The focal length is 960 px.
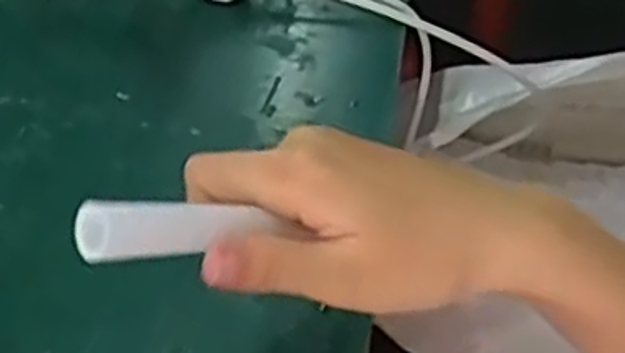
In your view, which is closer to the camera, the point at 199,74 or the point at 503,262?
the point at 503,262

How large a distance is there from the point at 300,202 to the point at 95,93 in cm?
24.5

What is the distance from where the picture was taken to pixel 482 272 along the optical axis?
0.336 meters

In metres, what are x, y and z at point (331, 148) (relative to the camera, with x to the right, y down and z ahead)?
(0.006, -0.010, 0.338)

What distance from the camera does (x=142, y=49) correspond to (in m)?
0.563

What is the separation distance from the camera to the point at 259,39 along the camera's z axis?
1.880 feet

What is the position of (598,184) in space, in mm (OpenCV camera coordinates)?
(241, 5, 866)

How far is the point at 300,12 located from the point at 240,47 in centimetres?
4.8

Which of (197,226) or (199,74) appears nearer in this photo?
(197,226)

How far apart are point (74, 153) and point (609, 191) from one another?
51.6 cm

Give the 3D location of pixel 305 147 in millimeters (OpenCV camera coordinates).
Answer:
(-3, -10, 333)

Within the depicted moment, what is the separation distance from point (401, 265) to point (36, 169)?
9.54 inches

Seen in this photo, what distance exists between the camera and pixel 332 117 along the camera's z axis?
0.527m

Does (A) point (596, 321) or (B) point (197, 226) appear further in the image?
(A) point (596, 321)

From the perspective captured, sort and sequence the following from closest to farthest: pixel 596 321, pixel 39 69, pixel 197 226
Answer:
pixel 197 226, pixel 596 321, pixel 39 69

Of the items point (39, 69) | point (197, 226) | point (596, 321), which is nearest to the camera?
point (197, 226)

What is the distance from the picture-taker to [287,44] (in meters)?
0.563

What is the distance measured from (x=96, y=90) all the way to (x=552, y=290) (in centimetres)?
29.3

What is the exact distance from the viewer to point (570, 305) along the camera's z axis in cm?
35.0

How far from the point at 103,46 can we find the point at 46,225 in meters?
0.141

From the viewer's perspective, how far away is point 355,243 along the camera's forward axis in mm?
328

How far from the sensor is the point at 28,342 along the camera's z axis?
42.5cm

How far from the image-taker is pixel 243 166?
33.1 cm
